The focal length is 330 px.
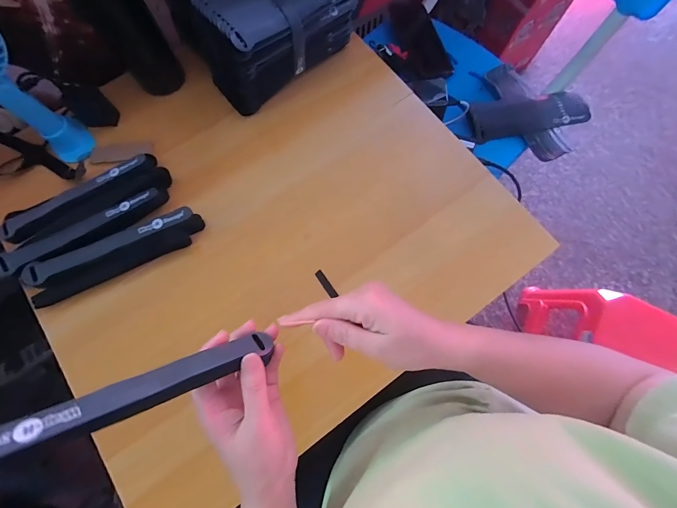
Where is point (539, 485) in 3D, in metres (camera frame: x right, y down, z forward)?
(0.117, 0.134, 0.197)

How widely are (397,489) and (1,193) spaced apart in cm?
62.8

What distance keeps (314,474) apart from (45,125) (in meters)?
0.605

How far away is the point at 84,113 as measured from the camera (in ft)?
1.571

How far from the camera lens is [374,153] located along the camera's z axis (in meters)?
0.484

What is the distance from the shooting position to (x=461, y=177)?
1.514 feet

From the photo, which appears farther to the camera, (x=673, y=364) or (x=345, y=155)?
(x=673, y=364)

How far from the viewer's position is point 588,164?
1108mm

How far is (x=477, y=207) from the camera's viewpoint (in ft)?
1.475

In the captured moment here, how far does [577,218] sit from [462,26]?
2.397 ft

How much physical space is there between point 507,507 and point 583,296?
0.725m

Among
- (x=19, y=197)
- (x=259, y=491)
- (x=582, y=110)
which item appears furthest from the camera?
(x=582, y=110)

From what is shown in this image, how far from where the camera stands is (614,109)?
118.7 centimetres

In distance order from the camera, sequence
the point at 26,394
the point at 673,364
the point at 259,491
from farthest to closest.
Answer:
the point at 26,394 → the point at 673,364 → the point at 259,491

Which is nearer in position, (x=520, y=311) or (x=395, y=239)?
(x=395, y=239)

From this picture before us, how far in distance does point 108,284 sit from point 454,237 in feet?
1.538

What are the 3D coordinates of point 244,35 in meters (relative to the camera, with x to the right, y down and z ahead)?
(-0.115, -0.270, 0.394)

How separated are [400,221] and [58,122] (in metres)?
0.510

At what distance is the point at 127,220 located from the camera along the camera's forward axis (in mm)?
422

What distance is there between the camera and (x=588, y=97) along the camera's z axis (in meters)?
1.174

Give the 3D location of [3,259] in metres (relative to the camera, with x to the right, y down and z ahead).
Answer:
(-0.406, 0.006, 0.393)

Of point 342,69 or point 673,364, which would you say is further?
point 673,364

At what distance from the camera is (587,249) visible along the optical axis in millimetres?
1031
